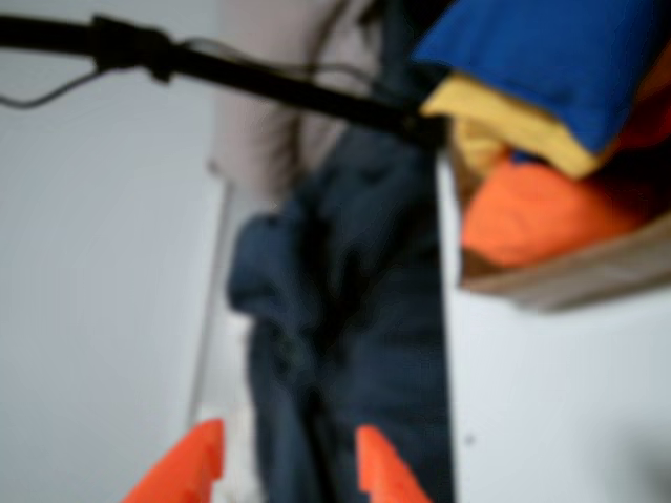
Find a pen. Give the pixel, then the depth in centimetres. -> not found
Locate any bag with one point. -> (566, 50)
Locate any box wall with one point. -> (566, 277)
